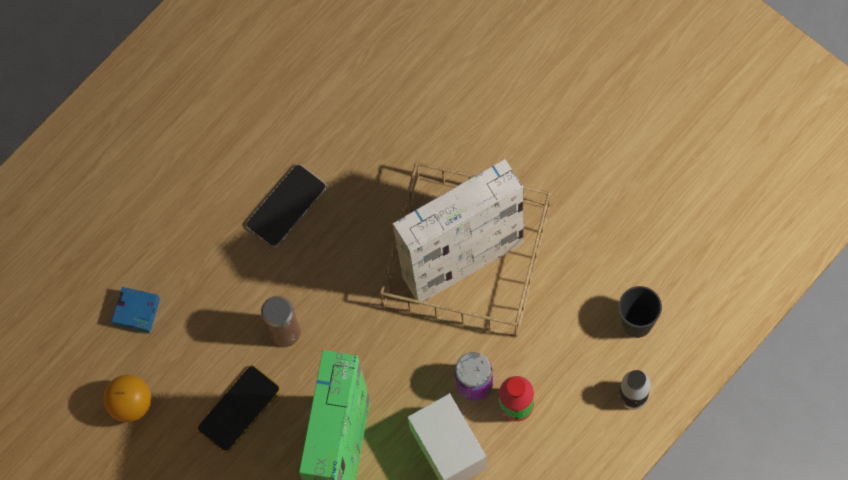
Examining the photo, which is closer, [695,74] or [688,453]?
[695,74]

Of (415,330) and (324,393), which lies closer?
(324,393)

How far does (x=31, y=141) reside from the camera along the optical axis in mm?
3930

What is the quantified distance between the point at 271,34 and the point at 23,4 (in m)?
1.22

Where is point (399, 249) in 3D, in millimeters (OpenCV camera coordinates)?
(-40, 15, 3643)

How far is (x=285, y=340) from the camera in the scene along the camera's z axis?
3.75m

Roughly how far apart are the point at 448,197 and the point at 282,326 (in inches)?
14.27

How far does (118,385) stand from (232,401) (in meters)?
0.19

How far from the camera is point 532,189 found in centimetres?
378.0

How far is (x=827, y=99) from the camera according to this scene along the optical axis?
12.751 feet

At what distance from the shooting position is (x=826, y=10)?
193.59 inches

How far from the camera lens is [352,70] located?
3943 millimetres

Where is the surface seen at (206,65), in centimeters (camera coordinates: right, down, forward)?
(-38.2, -30.6, 395.9)

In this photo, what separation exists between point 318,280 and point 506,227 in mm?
353

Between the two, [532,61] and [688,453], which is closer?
[532,61]

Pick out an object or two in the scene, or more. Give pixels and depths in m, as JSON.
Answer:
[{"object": "cup", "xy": [639, 310], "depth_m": 3.781}, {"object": "bottle", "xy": [635, 389], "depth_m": 3.638}]

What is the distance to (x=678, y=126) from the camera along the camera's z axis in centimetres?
388.4

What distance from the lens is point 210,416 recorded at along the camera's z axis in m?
3.75
